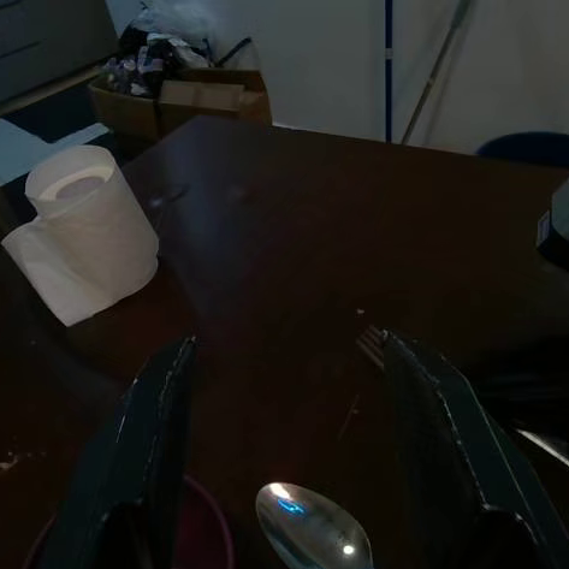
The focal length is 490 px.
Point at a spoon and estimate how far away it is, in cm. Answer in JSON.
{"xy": [320, 541], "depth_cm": 23.6}
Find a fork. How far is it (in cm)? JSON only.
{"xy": [372, 342], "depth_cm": 35.0}
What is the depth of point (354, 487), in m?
0.27
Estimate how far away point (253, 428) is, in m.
0.32
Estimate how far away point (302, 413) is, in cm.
31.7
